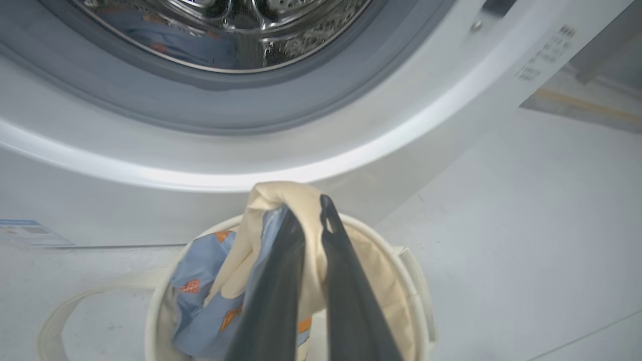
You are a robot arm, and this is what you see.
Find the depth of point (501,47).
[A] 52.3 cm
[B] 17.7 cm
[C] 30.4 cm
[B]
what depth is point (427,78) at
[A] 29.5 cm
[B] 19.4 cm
[B]
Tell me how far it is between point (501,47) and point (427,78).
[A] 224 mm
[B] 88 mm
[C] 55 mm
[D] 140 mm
[C]
